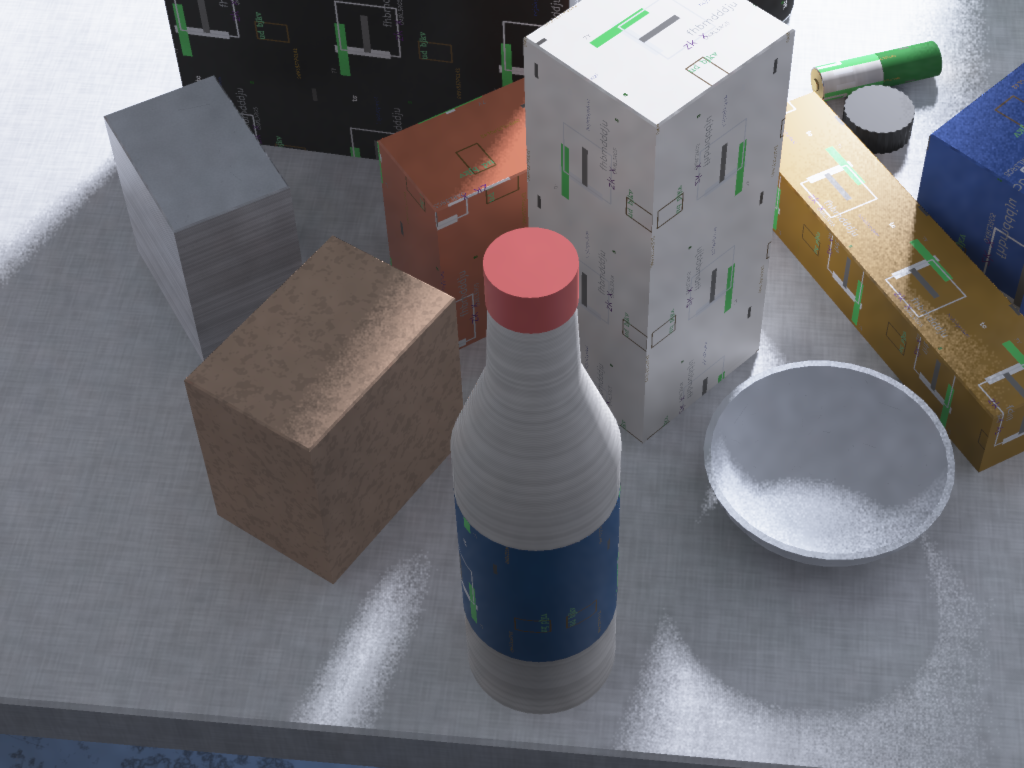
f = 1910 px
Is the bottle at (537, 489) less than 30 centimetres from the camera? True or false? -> False.
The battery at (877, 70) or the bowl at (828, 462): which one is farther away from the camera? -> battery
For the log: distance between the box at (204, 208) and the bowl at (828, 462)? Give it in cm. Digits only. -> 29.0
